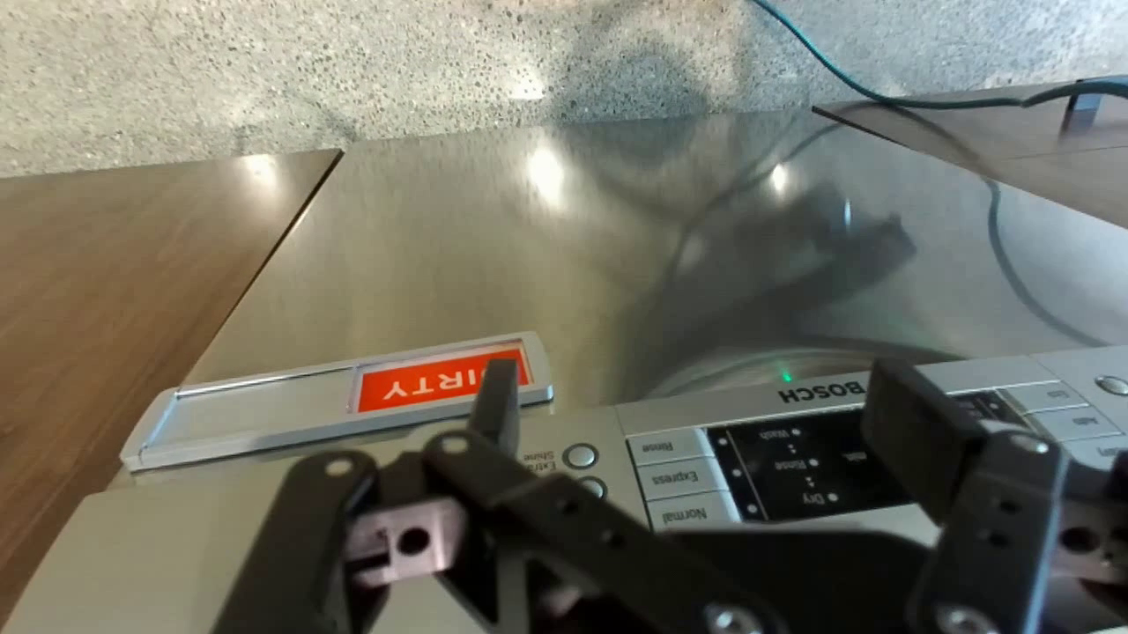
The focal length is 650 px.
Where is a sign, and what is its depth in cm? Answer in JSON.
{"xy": [339, 400], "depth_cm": 27.6}
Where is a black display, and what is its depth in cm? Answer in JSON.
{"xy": [784, 479], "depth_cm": 22.2}
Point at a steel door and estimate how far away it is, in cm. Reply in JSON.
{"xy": [458, 246], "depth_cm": 45.4}
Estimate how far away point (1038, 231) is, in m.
0.444
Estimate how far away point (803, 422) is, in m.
0.243
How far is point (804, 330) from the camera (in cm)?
32.4
